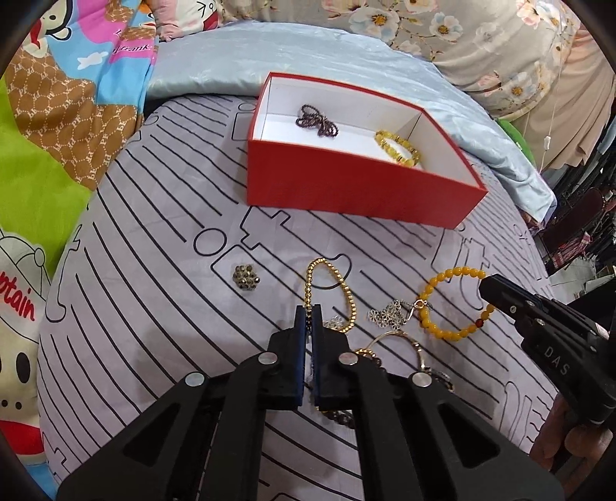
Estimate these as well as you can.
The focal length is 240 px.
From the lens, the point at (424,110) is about 27.5 cm away.
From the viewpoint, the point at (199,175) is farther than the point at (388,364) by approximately 5.1 cm.
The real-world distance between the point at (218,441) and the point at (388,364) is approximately 14.0 cm.
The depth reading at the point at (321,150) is 14.9 cm.
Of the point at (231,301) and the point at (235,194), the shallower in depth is the point at (231,301).
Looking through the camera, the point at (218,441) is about 4.1 cm away.
